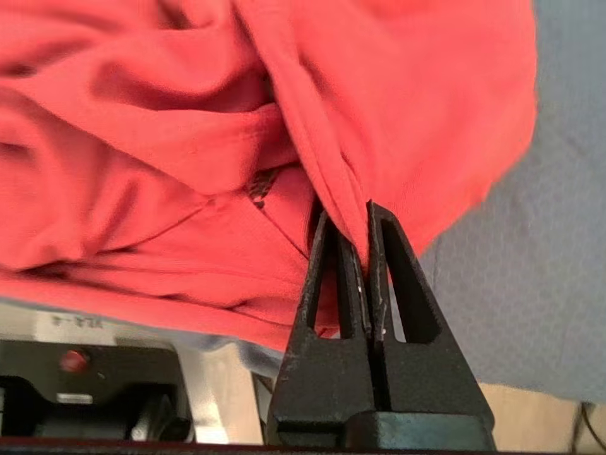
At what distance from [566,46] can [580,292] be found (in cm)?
14.1

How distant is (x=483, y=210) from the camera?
22.3 centimetres

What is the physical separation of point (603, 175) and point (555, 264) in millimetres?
59

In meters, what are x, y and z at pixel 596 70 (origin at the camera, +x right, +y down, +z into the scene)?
(0.168, -0.090, 0.223)

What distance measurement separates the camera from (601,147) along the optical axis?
22.4cm

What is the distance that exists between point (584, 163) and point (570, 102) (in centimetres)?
3.6

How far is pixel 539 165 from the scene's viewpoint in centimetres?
22.3

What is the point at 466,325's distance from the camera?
231mm

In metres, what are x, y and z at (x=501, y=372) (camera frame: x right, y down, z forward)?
(0.123, 0.090, 0.245)

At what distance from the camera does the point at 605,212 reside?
0.225m

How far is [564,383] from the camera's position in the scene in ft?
0.807

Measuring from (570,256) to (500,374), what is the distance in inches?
3.29

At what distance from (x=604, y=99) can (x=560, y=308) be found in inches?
4.81

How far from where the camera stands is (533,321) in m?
0.226

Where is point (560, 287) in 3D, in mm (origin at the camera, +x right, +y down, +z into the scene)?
(147, 34, 224)

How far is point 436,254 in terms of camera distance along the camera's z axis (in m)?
0.223

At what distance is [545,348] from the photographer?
0.762 feet

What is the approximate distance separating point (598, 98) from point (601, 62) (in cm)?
2.1
